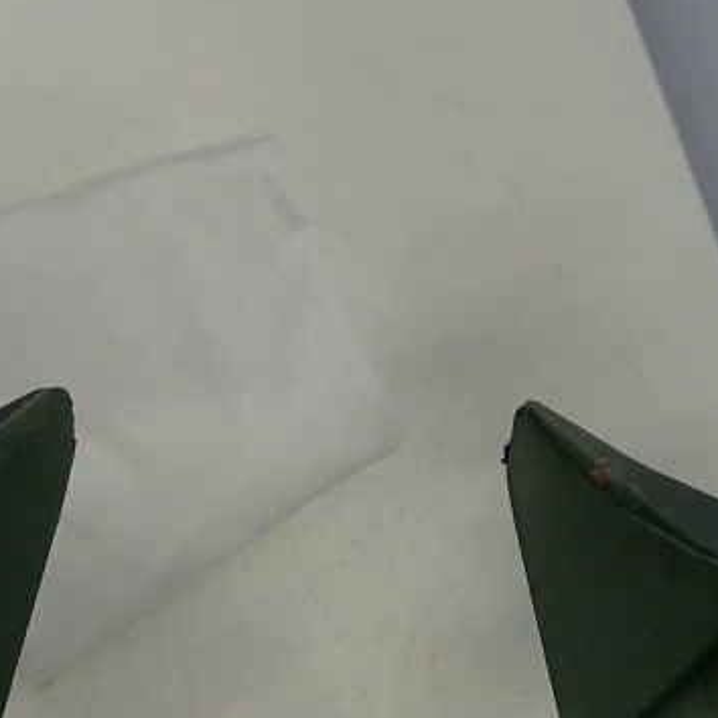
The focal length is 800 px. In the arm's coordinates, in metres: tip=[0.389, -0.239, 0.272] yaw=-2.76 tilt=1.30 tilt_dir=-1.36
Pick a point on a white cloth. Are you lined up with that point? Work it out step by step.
White cloth: pixel (163, 291)
Where the gripper would land if lowered straight down: (9, 530)
Gap right in the picture: about 0.059 m
Gap up in the picture: about 0.126 m
Picture right, in the arm's axes = (cos(yaw), sin(yaw)) = (cos(-2.76), sin(-2.76)) = (-0.928, -0.372)
Picture up, in the arm's axes = (-sin(yaw), cos(yaw)) = (0.372, -0.928)
Move = gap right * picture right + gap up * picture up = 0.059 * (-0.928, -0.372) + 0.126 * (0.372, -0.928) = (-0.008, -0.139) m
New position = tip + move = (0.389, -0.239) + (-0.008, -0.139) = (0.381, -0.378) m
Length of the move = sqrt((-0.008)^2 + (-0.139)^2) = 0.139 m
Lined up (within 0.02 m)? 0.139 >= 0.02, so no
